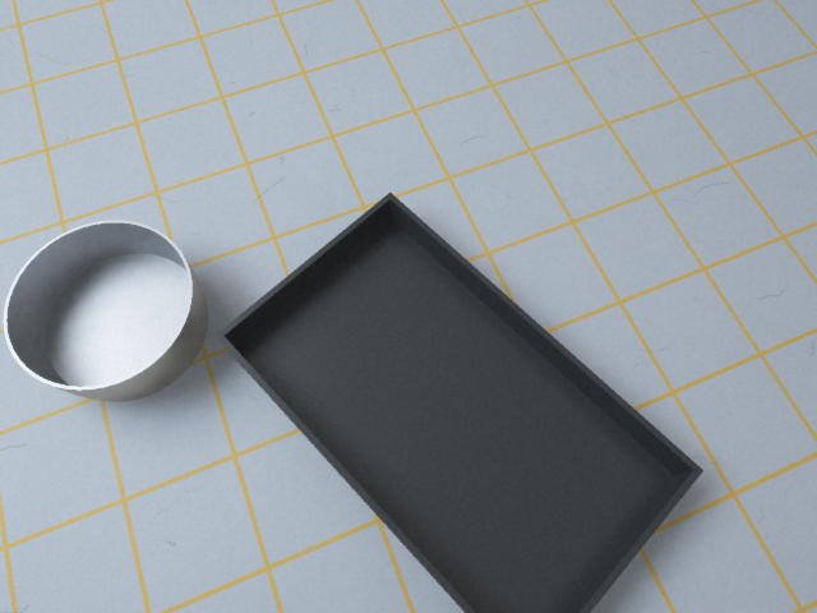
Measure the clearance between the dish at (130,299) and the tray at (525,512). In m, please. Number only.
0.010
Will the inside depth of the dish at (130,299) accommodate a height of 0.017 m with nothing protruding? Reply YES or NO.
YES
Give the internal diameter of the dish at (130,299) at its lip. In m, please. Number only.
0.074
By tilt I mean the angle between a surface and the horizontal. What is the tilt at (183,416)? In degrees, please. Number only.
0
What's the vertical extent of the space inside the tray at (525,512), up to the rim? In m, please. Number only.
0.018
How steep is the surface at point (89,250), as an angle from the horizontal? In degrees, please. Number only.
85
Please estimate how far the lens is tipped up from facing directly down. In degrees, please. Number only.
22
